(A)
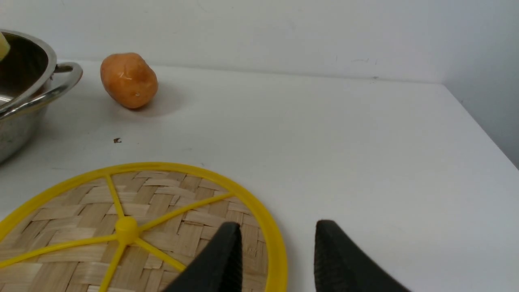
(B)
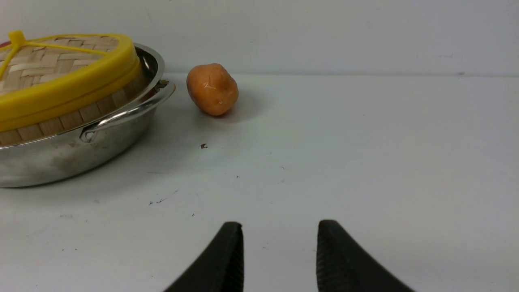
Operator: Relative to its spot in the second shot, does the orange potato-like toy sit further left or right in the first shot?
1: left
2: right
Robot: 1
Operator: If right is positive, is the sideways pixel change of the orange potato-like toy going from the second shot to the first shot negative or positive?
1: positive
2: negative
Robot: 2
